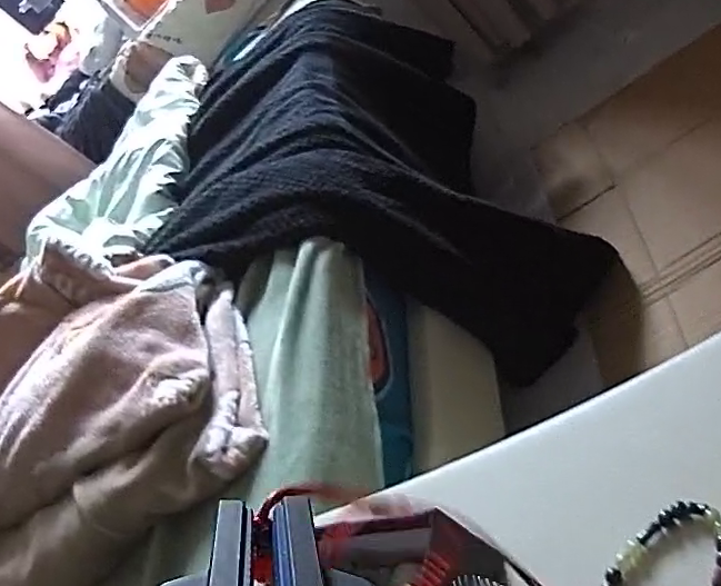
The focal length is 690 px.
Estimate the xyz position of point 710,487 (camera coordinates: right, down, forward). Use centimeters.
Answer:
(15.5, 8.0, 26.3)

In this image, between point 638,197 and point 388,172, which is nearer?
point 388,172

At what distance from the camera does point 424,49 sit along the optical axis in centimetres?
117.9

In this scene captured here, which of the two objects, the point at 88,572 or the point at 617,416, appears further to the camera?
the point at 88,572

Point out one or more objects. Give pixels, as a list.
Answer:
- beaded bracelet (673, 579)

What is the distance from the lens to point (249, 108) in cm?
112.7

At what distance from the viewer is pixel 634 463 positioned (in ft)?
0.980

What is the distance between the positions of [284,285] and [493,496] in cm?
38.2

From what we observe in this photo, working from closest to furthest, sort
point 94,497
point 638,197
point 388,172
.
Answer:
point 94,497, point 388,172, point 638,197

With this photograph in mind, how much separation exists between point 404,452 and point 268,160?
408 millimetres

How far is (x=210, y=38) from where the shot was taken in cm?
161.2

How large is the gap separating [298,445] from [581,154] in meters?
0.895

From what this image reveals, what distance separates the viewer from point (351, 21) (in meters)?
1.141

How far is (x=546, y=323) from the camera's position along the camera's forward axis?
0.909m

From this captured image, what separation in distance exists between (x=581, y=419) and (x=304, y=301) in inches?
14.01

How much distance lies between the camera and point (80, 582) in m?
0.549

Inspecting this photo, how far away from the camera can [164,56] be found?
5.378 feet

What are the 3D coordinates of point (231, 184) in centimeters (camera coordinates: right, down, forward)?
(-14.7, -12.8, 78.2)
